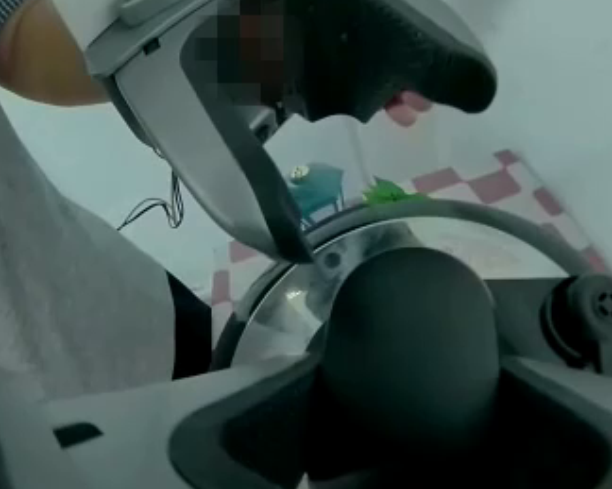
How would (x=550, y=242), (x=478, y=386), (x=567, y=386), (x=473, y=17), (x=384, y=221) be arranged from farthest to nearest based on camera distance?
(x=473, y=17)
(x=384, y=221)
(x=550, y=242)
(x=478, y=386)
(x=567, y=386)

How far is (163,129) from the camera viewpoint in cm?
8.0

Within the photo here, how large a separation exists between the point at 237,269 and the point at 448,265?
17.05 inches

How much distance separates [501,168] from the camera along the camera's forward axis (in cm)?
42.7

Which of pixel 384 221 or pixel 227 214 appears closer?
pixel 227 214

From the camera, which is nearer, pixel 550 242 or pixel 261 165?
pixel 261 165

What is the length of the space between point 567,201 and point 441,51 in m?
0.438

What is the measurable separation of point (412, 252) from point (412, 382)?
5.0cm

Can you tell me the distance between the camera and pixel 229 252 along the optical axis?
0.529 meters

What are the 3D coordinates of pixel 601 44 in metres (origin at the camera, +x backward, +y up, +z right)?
(-0.157, 0.230, 0.306)

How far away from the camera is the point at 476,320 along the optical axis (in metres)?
0.091

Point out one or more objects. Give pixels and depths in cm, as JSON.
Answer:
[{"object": "round black knob", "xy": [408, 340], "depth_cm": 9.5}, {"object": "small black valve", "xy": [595, 304], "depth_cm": 7.5}]

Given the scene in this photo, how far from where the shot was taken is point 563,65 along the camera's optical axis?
22.8cm

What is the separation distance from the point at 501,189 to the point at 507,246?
1.191 feet

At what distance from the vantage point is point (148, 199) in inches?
40.29

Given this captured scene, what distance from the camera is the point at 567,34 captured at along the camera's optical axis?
199mm

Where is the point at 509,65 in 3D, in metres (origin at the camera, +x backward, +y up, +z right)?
(-0.348, 0.315, 0.325)

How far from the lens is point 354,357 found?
0.330 ft
